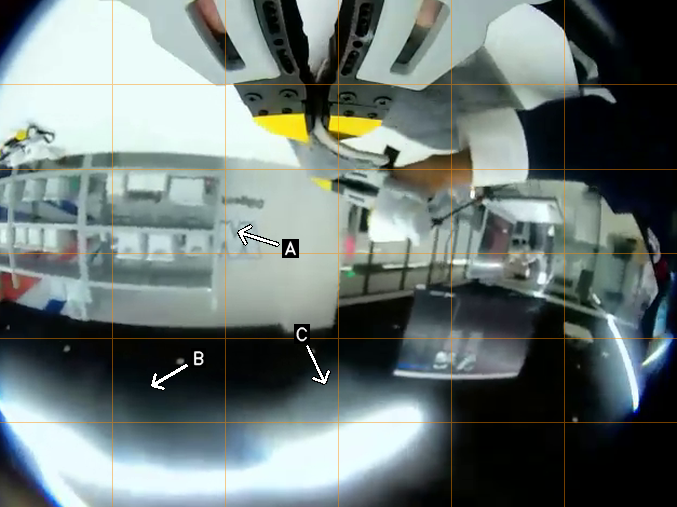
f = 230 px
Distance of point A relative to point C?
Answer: around 206 centimetres
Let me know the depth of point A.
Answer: around 259 centimetres
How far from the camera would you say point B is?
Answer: around 144 centimetres
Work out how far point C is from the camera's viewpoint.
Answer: around 234 centimetres
